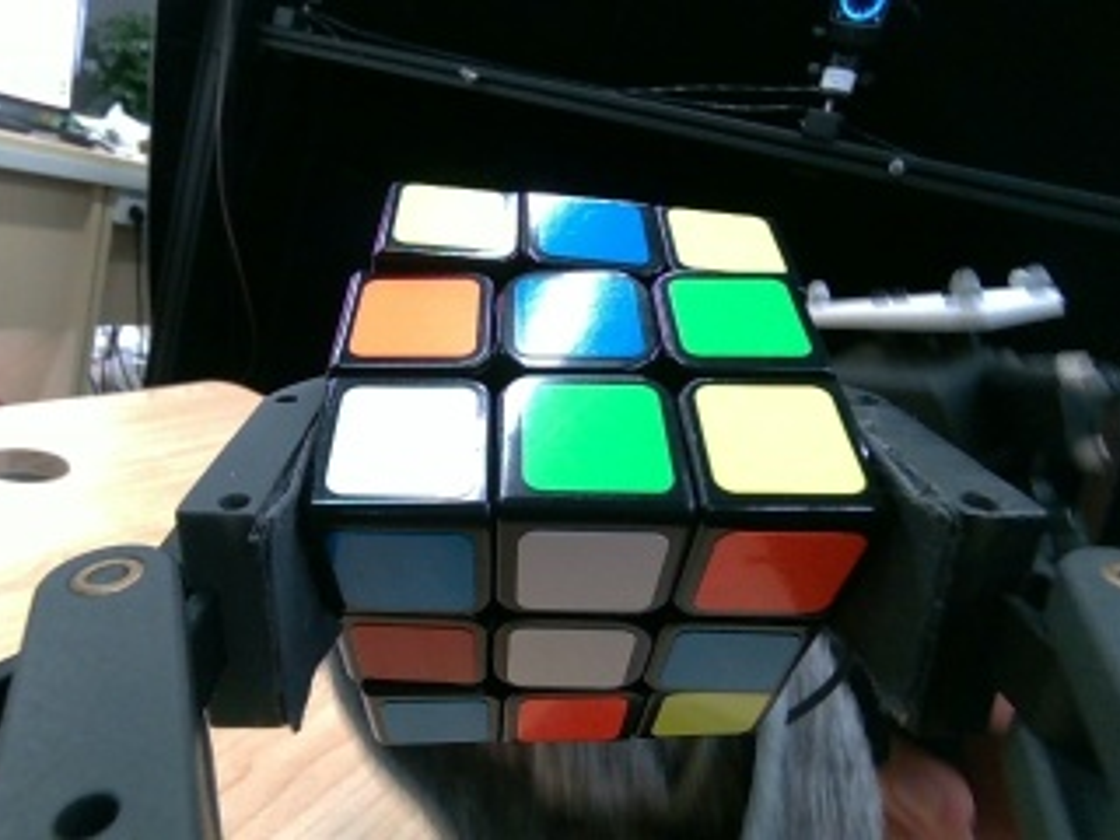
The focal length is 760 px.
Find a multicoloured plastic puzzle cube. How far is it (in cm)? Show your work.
Position in the image: (596, 502)
Endpoints: (316, 463), (866, 463)
Apparent span = 866 − 316 = 550 px
Real span ≈ 5.8 cm
Distance from the camera = focal length × real span ÷ apparent span = 760 × 5.8 ÷ 550 = 8.0 cm
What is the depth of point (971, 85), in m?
0.979
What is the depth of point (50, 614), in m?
0.065
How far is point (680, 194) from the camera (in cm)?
114.8
